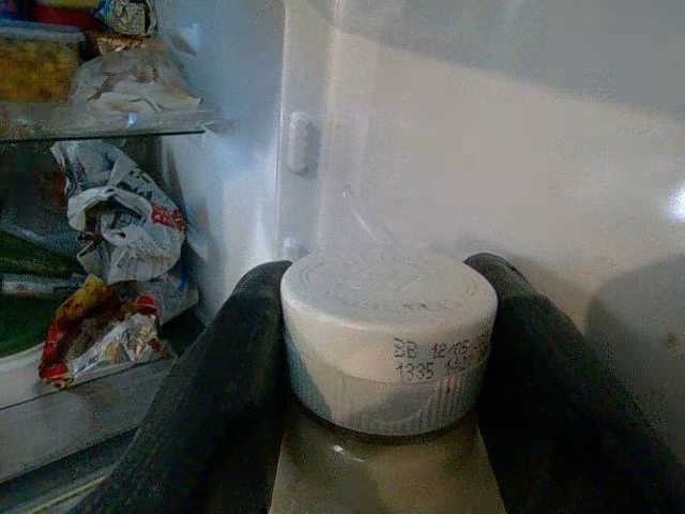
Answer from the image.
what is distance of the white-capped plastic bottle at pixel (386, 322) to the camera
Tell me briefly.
6.1 cm from the camera.

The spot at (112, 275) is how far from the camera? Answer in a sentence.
The depth is 44.9 cm.

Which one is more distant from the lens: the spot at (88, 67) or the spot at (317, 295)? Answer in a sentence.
My answer is the spot at (88, 67).

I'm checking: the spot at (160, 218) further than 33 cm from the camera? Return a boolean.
True

